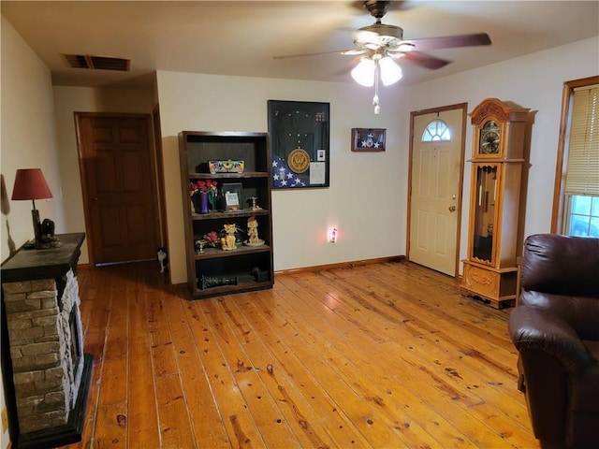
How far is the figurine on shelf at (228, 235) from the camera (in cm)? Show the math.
Edge pixels: (228, 223), (228, 250)
Physical size ≈ 29.3 cm
Apparent size = 250 − 223 = 27 px
Focal length ≈ 390 px
Depth = focal length × physical size ÷ apparent size = 390 × 29.3 ÷ 27 = 423.2 cm
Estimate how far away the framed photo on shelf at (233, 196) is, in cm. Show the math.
Edge pixels: (231, 182), (231, 210)
Physical size ≈ 29.7 cm
Apparent size = 210 − 182 = 28 px
Depth = focal length × physical size ÷ apparent size = 390 × 29.7 ÷ 28 = 413.7 cm
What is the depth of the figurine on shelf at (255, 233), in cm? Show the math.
Edge pixels: (254, 216), (254, 246)
Physical size ≈ 33.7 cm
Apparent size = 246 − 216 = 30 px
Depth = focal length × physical size ÷ apparent size = 390 × 33.7 ÷ 30 = 438.1 cm
